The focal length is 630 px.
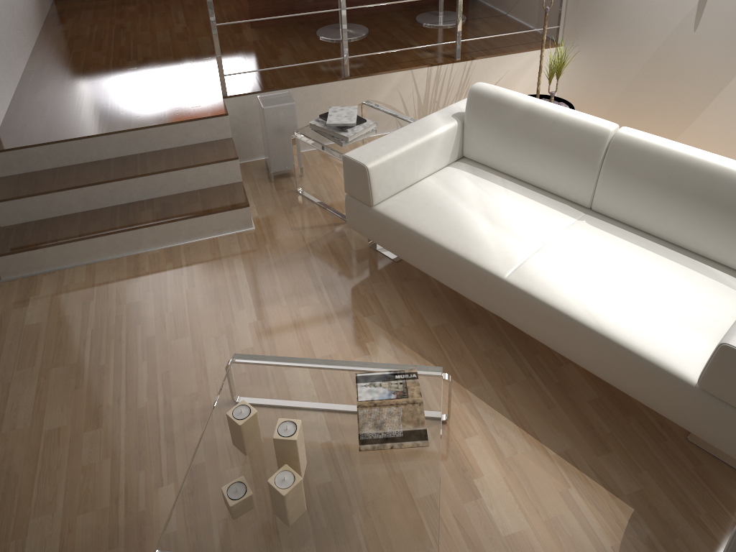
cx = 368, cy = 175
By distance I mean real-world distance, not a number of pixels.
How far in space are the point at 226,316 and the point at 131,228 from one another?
2.42ft

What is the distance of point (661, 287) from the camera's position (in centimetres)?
220

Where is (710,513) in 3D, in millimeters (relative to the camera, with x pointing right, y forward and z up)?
(1040, 1911, -1027)

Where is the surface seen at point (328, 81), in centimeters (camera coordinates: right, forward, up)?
(-24, 387, 58)

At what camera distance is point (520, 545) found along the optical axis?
185cm

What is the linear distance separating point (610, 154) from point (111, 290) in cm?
228

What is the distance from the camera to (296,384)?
208cm

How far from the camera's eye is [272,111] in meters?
3.50

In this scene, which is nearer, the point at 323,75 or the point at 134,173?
the point at 134,173

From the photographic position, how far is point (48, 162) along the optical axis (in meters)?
3.31

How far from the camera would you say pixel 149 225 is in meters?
3.11

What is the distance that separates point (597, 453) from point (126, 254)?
7.51 ft

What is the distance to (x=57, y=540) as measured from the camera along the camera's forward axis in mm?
1909

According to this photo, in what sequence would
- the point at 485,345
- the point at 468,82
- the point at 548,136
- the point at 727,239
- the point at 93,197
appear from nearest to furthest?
the point at 727,239
the point at 485,345
the point at 548,136
the point at 93,197
the point at 468,82

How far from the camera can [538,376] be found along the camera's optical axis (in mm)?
2388

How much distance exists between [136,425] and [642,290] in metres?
1.85

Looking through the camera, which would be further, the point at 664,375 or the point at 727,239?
the point at 727,239

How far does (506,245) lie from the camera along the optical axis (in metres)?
2.45

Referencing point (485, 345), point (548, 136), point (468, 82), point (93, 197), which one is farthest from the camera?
point (468, 82)

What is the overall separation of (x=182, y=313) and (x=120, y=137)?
1.13 m

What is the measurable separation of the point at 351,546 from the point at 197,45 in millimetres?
3676

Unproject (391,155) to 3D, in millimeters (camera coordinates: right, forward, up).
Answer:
(102, 2757, 86)

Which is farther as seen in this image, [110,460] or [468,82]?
[468,82]
